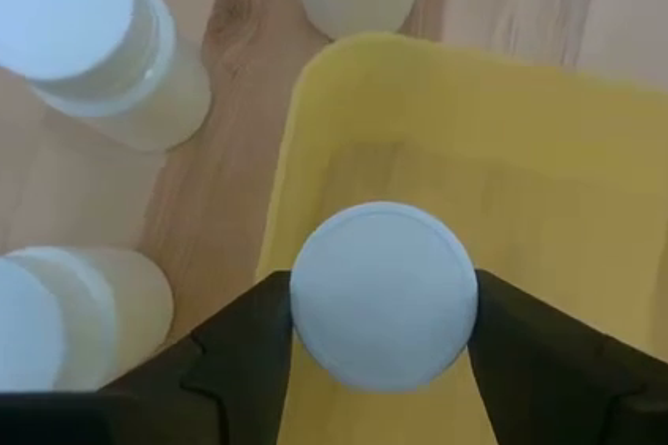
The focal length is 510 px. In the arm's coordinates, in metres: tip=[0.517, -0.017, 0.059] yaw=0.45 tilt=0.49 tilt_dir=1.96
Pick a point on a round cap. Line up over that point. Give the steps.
Round cap: pixel (382, 278)
Where the gripper would land: (379, 288)
Offset right in the image ≈ -0.001 m
Offset up in the image ≈ 0.003 m
Image right, in the arm's axes = (cos(yaw), sin(yaw)) = (cos(0.45), sin(0.45)) = (0.900, 0.435)
Image up, in the arm's axes = (-sin(yaw), cos(yaw)) = (-0.435, 0.900)
Move = offset right × image right + offset up × image up = -0.001 × (0.900, 0.435) + 0.003 × (-0.435, 0.900) = (-0.002, 0.002) m
New position = tip + move = (0.517, -0.017) + (-0.002, 0.002) = (0.515, -0.015) m
Length of the move = √((-0.002)² + 0.002²) = 0.003 m
Lined up already (within 0.02 m)? 0.003 < 0.02, so yes
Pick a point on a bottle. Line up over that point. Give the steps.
Bottle: pixel (70, 18)
Where the gripper would land: (379, 288)
Offset right in the image ≈ -0.067 m
Offset up in the image ≈ 0.057 m
Image right, in the arm's axes = (cos(yaw), sin(yaw)) = (cos(0.45), sin(0.45)) = (0.900, 0.435)
Image up, in the arm's axes = (-sin(yaw), cos(yaw)) = (-0.435, 0.900)
Move = offset right × image right + offset up × image up = -0.067 × (0.900, 0.435) + 0.057 × (-0.435, 0.900) = (-0.085, 0.022) m
New position = tip + move = (0.517, -0.017) + (-0.085, 0.022) = (0.432, 0.005) m
Length of the move = √((-0.085)² + 0.022²) = 0.088 m
Lined up already (within 0.02 m)? 0.088 ≥ 0.02, so no
